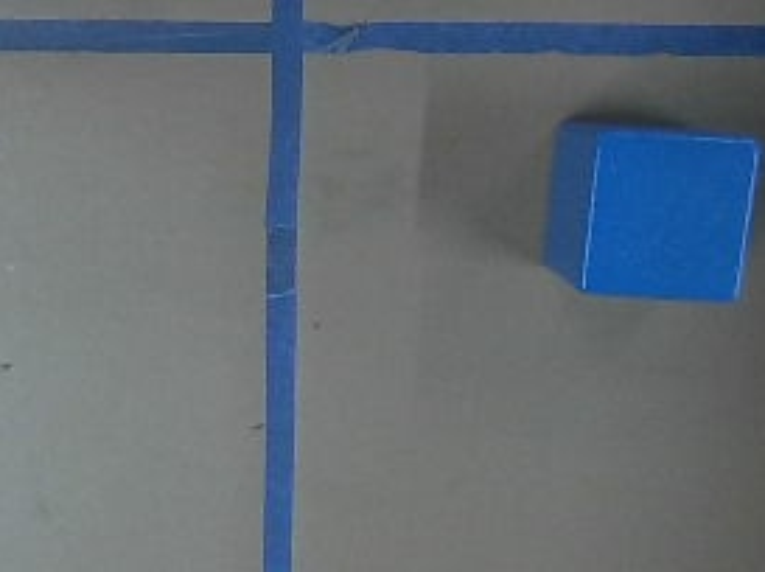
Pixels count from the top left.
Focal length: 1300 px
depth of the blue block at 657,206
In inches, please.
The blue block at 657,206 lies at roughly 15.3in from the camera.
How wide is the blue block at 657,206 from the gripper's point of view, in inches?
The real-world width of the blue block at 657,206 is close to 2.6in.
